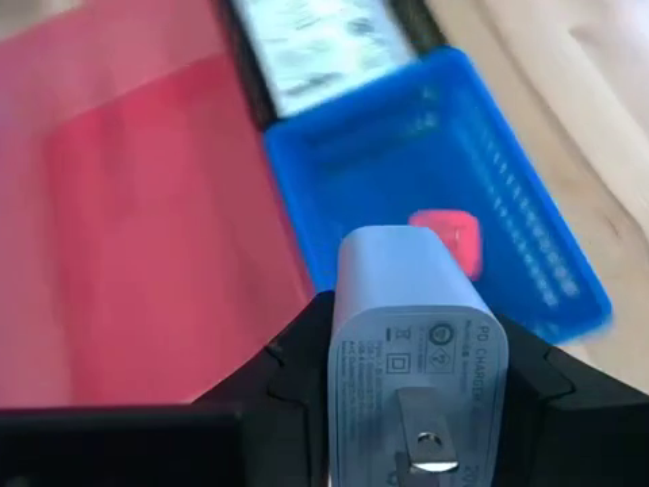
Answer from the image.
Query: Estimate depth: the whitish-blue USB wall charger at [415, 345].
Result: About 0.070 meters.
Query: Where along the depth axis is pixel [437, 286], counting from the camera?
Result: About 0.077 meters.
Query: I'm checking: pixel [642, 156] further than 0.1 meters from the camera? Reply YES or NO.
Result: YES.
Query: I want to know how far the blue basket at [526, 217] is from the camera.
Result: About 0.209 meters.
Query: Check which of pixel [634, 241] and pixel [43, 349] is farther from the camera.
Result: Pixel [43, 349].
